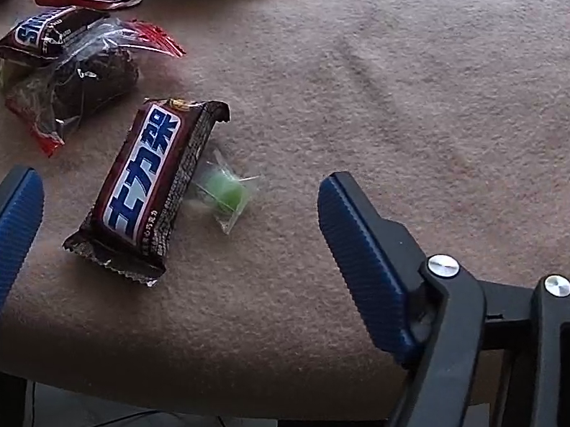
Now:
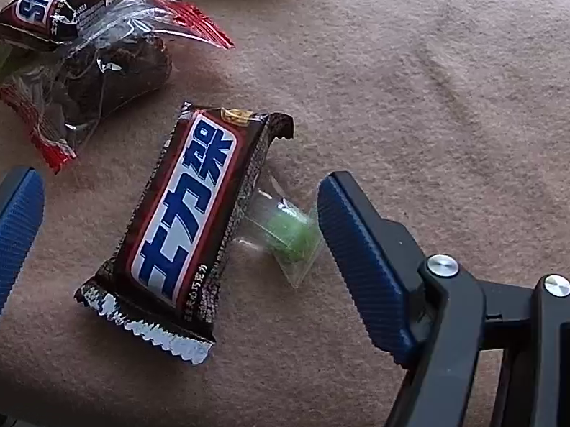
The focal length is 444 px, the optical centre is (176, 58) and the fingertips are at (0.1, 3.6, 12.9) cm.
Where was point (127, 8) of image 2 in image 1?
[102, 30]
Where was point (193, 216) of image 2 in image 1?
[147, 177]
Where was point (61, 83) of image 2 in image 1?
[51, 90]
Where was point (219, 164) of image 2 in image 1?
[167, 139]
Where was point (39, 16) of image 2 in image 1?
[33, 39]
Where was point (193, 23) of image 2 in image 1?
[154, 39]
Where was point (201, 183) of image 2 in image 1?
[153, 153]
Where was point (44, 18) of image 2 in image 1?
[37, 40]
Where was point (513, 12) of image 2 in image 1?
[436, 8]
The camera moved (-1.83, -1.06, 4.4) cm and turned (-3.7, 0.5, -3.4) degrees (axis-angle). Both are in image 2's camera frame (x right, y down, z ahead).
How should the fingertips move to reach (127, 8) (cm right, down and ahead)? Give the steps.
Same point in image 1: (102, 30)
Lens distortion: small
With the camera's turn undone = (102, 30) rotated by (3.7, -0.5, 3.4) degrees = (100, -3)
Disparity in x = 100 - 127 = -27 px
Pixels from centre = 100 - 176 = -76 px
Depth = (focal length × move right - pixels from centre × move ahead) / disparity = (444 × (-1.83) - (-76) × 4.4) / (-27) = (-812.52 - (-334.4)) / (-27) = -478.12 / (-27) = 17.7 cm
Right of the camera = (x - centre x) × depth / focal length = (127 - 176) × 17.7 / 444 = -2.0 cm
Down from the camera = (y - centre y) × depth / focal length = (8 - 58) × 17.7 / 444 = -2.0 cm
From the fingertips = (right, down, depth) - fingertips = (-2.0, -2.0, 17.7) - (0.1, 3.6, 12.9) = (-2.1, -5.6, 4.8) cm
Between the fingers? no
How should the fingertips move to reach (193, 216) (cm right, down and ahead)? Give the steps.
Same point in image 1: (147, 177)
Lens distortion: small
With the camera's turn undone = (147, 177) rotated by (3.7, -0.5, 3.4) degrees = (138, 145)
Disparity in y = 145 - 216 = -71 px
Pixels from centre = 145 - 58 = 87 px
Depth = (focal length × move down - pixels from centre × move ahead) / disparity = (444 × (-1.06) - 87 × 4.4) / (-71) = (-470.64 - 382.8) / (-71) = -853.44 / (-71) = 12.0 cm
Right of the camera ≈ 0.5 cm
Down from the camera ≈ 4.5 cm
From the fingertips = (right, down, depth) - fingertips = (0.5, 4.5, 12.0) - (0.1, 3.6, 12.9) = (0.4, 0.9, -0.9) cm
Between the fingers? yes
